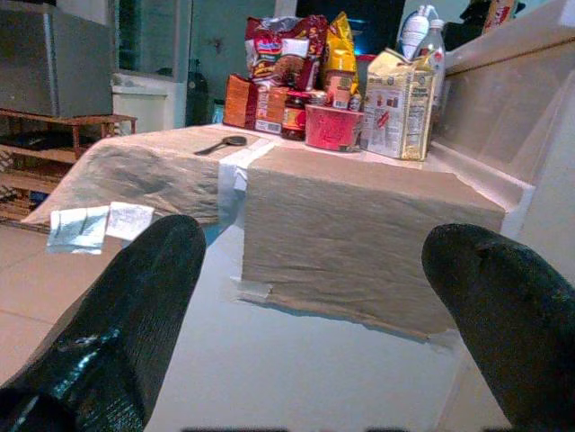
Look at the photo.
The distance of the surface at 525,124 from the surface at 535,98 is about 3.3 cm.
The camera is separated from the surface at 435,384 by 55.0 cm.
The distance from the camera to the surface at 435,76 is 72.8 cm.
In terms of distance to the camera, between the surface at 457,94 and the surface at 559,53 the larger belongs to the surface at 457,94.
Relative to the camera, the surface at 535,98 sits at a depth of 46.3 cm.
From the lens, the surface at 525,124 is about 47.6 cm away.
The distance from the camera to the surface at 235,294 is 56.7 cm.
